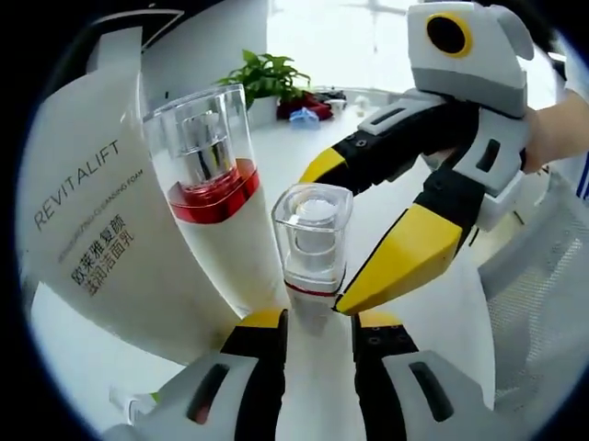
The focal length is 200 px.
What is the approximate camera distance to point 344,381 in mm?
112

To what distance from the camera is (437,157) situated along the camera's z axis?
102 mm

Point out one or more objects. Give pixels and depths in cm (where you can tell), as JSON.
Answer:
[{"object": "REVITALIFT tube", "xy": [87, 220]}, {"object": "red-banded pump bottle", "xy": [210, 175], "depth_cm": 6.7}, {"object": "small clear-capped bottle", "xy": [313, 241]}]

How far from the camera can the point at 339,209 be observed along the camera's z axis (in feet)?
0.23

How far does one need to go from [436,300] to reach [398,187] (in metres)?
0.22

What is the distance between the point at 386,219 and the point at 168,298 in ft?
0.84

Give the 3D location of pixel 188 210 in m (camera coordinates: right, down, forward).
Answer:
(-0.049, -0.006, 0.065)

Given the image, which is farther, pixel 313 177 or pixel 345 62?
pixel 345 62

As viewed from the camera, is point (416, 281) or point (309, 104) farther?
point (309, 104)

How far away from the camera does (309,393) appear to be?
0.10 metres

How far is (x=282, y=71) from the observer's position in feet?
2.05

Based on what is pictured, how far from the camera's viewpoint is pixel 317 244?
0.239ft

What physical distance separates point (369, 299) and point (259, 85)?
2.550 ft

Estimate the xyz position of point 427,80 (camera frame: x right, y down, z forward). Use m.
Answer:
(0.073, -0.094, 0.082)

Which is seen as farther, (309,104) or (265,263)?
(309,104)

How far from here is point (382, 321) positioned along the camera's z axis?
89 mm

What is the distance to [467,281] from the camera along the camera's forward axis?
0.547ft

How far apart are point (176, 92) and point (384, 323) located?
10.485 feet
